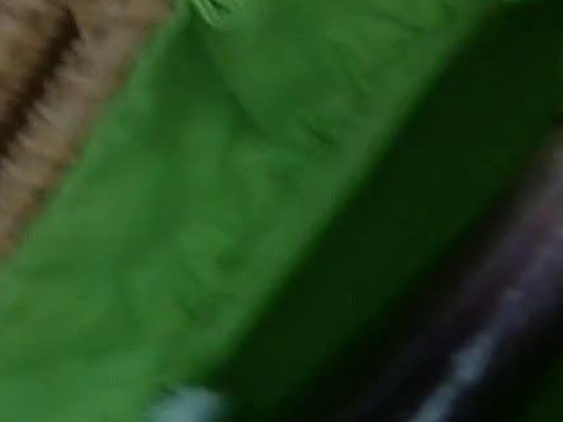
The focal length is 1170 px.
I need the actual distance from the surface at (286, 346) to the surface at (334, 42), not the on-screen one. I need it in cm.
5.8 centimetres
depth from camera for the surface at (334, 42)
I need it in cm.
21.0 centimetres
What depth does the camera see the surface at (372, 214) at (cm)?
22.1 centimetres
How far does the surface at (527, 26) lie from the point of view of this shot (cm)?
21.6 centimetres
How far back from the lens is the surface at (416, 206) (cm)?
21.9 centimetres
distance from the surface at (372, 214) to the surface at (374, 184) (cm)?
0.6 centimetres
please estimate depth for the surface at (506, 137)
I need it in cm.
21.5 centimetres
